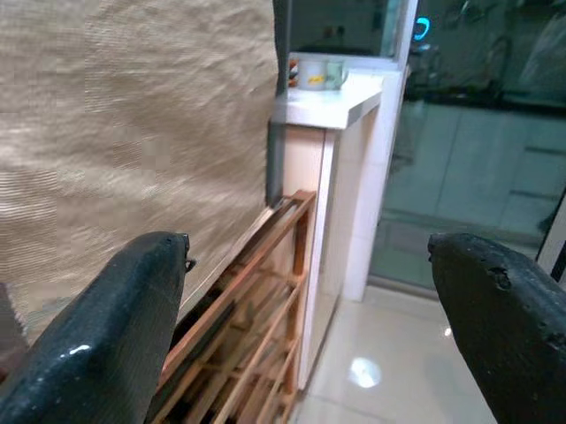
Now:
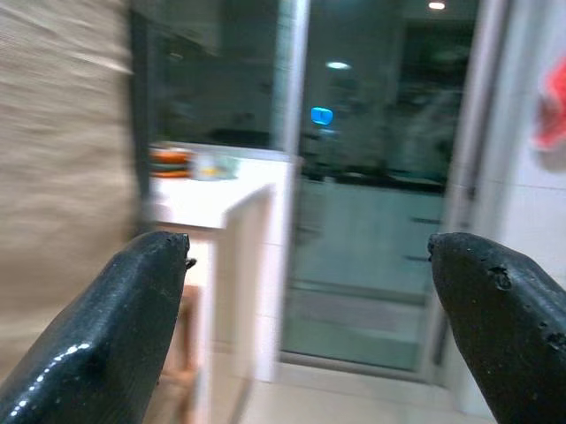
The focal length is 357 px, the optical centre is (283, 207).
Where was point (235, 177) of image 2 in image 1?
[338, 87]
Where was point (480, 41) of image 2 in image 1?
out of view
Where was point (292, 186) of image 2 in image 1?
[398, 100]
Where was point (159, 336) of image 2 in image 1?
on the gripper
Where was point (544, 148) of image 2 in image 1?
out of view
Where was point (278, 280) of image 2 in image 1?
[374, 203]
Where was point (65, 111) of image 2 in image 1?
out of view
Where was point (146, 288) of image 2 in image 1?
on the gripper
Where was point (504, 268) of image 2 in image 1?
on the gripper
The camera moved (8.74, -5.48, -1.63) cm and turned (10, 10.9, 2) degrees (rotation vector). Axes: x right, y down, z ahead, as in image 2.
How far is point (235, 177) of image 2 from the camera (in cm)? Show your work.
Match in image 1: (338, 87)
Lens distortion: small
Without the rotation = (338, 87) rotated by (-10, -10.9, -2) degrees = (266, 154)
Shift in x = 266 − 235 = 31 px
Pixels from centre = 266 − 283 = -17 px
Depth = (focal length × move right − pixels from centre × move ahead) ÷ shift = (357 × 8.74 − (-17) × (-1.63)) ÷ 31 = (3120.18 − 27.71) ÷ 31 = 3092.47 ÷ 31 = 99.8 cm
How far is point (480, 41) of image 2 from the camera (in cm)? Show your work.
Match in image 1: out of view, so can't triangulate
Estimated depth ≈ 102.9 cm
